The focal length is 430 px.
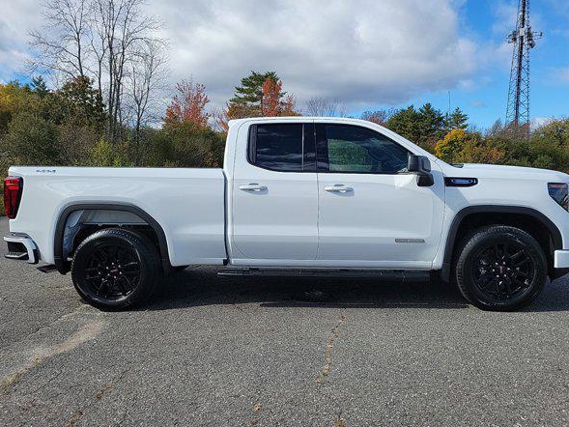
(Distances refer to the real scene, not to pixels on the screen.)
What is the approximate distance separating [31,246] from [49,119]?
67.8ft

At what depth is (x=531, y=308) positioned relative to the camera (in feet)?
14.6

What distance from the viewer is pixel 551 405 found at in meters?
2.66

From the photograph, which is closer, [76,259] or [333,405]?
[333,405]

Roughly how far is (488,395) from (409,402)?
54 centimetres

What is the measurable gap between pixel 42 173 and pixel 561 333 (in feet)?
16.7

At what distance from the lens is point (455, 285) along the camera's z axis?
4529 mm

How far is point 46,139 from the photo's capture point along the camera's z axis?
16.5 m

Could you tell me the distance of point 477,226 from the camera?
4.50 metres

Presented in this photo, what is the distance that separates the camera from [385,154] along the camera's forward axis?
14.3 ft

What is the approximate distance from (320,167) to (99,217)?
235 cm

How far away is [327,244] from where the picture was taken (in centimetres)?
427

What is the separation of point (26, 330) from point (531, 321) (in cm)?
469

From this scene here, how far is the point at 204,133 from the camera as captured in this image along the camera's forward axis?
22.9 m

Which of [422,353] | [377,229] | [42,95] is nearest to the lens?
[422,353]

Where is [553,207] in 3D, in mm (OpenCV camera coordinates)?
(2647, -62, 4176)

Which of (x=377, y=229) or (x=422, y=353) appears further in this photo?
(x=377, y=229)

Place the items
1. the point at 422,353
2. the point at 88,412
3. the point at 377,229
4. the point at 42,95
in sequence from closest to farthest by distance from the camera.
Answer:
the point at 88,412
the point at 422,353
the point at 377,229
the point at 42,95

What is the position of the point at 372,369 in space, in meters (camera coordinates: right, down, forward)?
(0.64, 1.14, 3.13)

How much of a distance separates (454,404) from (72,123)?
18673 millimetres

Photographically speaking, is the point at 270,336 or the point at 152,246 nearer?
the point at 270,336

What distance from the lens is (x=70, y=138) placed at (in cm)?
1659

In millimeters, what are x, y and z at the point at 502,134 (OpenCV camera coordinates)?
(13373, -4822, 25938)
